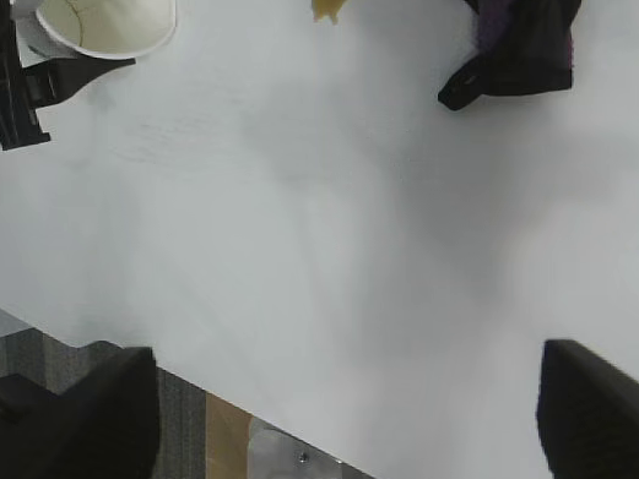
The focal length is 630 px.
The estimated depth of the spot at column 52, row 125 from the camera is 50.0 centimetres.
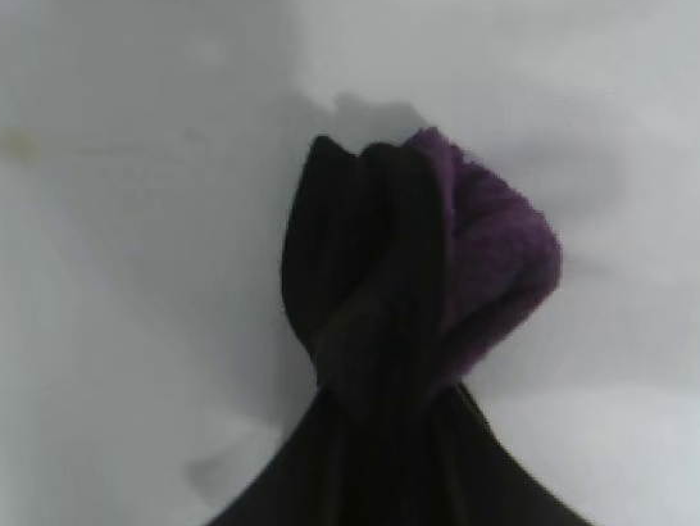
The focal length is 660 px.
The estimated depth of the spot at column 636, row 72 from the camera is 12.7 centimetres.
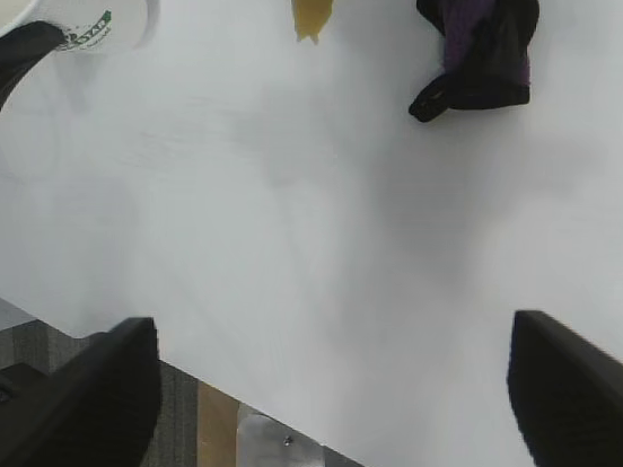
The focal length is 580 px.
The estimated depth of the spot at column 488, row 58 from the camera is 26.3 centimetres.
